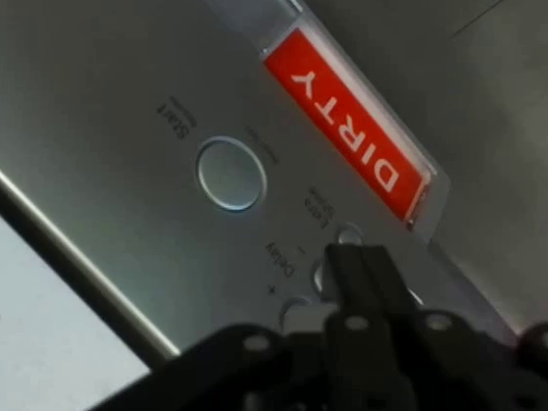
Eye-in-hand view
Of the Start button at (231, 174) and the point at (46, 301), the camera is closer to the point at (46, 301).
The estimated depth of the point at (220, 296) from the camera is 7.3 in.
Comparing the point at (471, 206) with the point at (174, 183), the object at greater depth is the point at (471, 206).
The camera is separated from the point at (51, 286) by 6.3 in.
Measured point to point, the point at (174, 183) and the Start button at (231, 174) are 0.7 in apart.
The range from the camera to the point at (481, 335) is 5.1 in.
